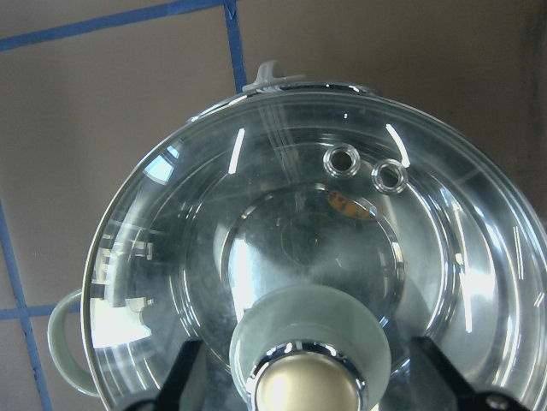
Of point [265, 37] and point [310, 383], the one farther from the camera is point [265, 37].
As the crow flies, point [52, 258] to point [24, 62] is 17.2cm.
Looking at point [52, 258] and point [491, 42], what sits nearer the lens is point [491, 42].
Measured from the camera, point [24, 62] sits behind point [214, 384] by 6.8cm.
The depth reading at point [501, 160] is 30.6cm.
